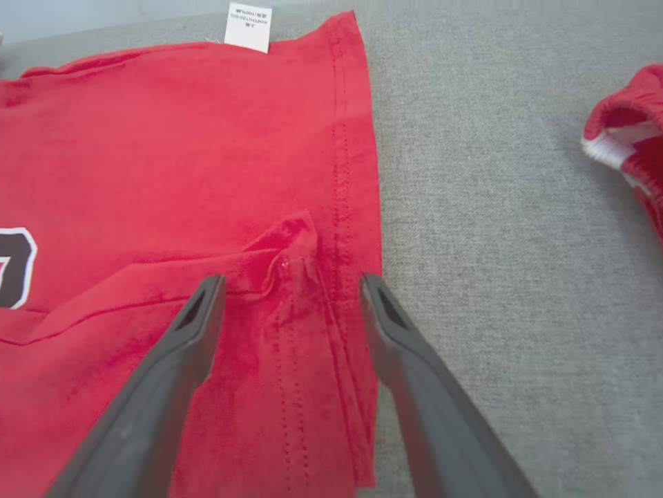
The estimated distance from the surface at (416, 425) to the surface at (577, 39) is 9.2 inches.
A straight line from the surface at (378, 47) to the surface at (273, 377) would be 7.4 inches long.
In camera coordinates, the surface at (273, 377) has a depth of 4.3 inches.
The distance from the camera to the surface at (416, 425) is 2.7 inches.
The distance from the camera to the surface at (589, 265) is 5.1 inches.
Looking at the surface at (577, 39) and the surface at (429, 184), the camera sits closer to the surface at (429, 184).
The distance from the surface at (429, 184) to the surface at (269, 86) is 3.8 inches.
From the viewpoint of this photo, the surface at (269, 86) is 6.9 inches away.
